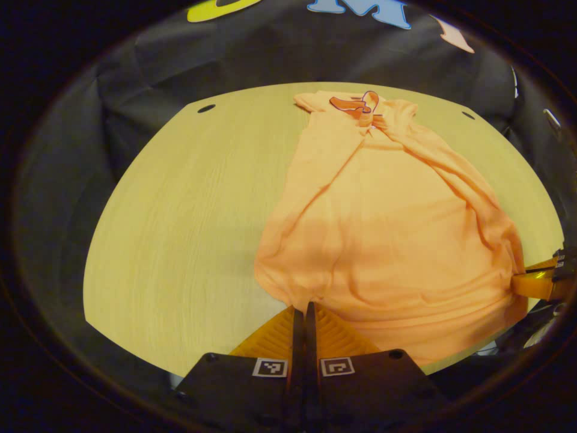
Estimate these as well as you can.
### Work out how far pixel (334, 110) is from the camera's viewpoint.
29.5 cm or so.

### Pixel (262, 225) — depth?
I'd estimate 19.7 cm.

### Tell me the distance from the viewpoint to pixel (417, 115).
I'd say 31.5 cm.

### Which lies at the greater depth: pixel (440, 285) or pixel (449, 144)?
I think pixel (449, 144).

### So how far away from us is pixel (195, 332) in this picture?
13.8 cm or so.

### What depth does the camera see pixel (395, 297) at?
The camera is 13.1 cm from pixel (395, 297).

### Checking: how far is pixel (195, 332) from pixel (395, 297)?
That's roughly 18.8 cm.

